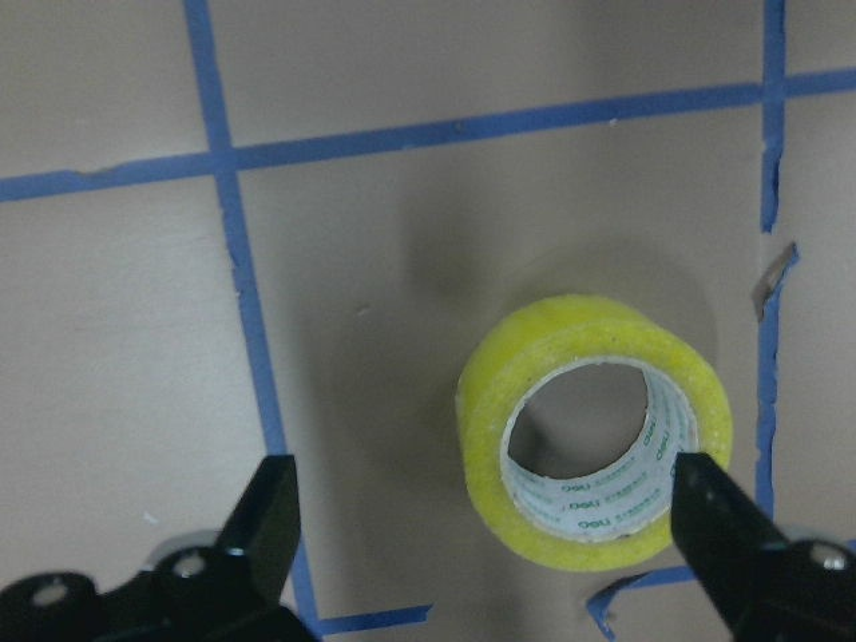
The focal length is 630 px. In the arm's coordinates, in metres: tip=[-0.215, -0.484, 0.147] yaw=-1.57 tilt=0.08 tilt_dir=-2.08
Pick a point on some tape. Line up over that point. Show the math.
Tape: at (602, 520)
Where the gripper would land: (450, 332)
Error right in the picture ≈ 0.065 m
Error up in the picture ≈ -0.082 m
Picture right, in the arm's axes = (cos(yaw), sin(yaw)) = (cos(-1.57), sin(-1.57)) = (0.001, -1.000)
Picture up, in the arm's axes = (-sin(yaw), cos(yaw)) = (1.000, 0.001)
Move = error right × picture right + error up × picture up = 0.065 × (0.001, -1.000) + (-0.082) × (1.000, 0.001) = (-0.082, -0.065) m
New position = tip + move = (-0.215, -0.484) + (-0.082, -0.065) = (-0.297, -0.549) m
Length of the move = √((-0.082)² + (-0.065)²) = 0.105 m
Lined up before the move (within 0.02 m)? 0.105 ≥ 0.02, so no
